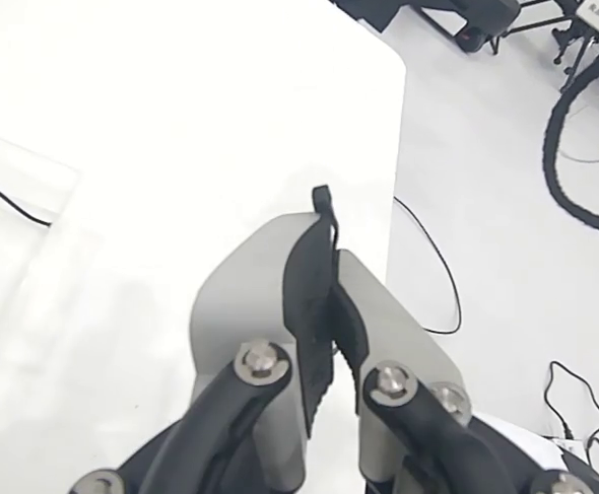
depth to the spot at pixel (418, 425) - 80 mm
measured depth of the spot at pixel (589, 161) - 2774 mm
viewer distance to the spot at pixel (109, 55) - 379 mm
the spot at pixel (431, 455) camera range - 76 mm
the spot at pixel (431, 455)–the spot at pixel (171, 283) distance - 247 mm
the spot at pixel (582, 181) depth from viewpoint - 2582 mm
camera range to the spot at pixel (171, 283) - 301 mm
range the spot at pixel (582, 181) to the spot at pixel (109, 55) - 2795 mm
